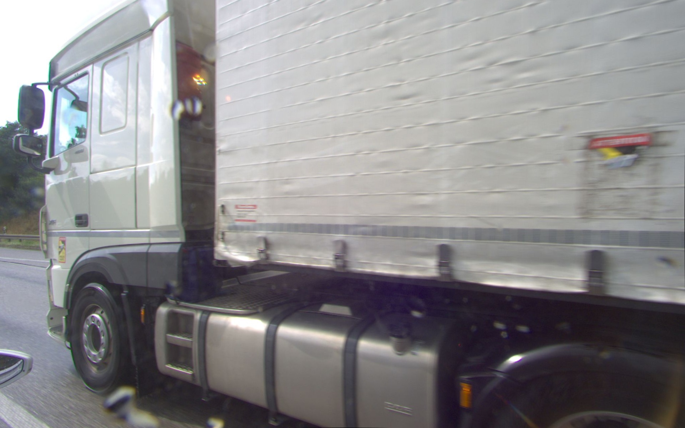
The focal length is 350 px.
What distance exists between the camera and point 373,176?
1584 mm

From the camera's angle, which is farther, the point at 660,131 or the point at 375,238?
the point at 375,238

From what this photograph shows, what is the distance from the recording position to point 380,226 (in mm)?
1743

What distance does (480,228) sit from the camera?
145 cm

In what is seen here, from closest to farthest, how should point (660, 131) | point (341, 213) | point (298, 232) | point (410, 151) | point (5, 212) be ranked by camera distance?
point (660, 131) → point (410, 151) → point (341, 213) → point (298, 232) → point (5, 212)

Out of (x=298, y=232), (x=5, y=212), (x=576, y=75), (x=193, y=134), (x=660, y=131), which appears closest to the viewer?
(x=660, y=131)

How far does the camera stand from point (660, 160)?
1117 millimetres

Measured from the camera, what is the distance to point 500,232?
1257 millimetres

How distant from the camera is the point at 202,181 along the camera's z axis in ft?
8.24

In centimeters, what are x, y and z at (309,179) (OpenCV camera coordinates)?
(-18, -22, 191)

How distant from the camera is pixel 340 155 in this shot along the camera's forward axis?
1787 mm

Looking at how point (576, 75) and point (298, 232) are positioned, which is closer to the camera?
point (576, 75)

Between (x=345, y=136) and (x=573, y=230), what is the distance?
42.1 inches

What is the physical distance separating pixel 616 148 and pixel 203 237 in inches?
89.1

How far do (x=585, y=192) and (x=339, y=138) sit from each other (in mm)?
1092

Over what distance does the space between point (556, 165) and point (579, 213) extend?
0.60 feet

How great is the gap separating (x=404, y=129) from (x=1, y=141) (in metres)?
55.7

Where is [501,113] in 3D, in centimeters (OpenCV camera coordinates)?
(58, -38, 129)

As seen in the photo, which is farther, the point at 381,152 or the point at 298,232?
the point at 298,232

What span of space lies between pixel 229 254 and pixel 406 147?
5.48ft

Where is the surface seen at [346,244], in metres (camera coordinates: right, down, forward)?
(0.02, 0.11, 1.67)

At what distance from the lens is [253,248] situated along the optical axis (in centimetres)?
213

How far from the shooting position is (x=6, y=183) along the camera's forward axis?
42.1 metres
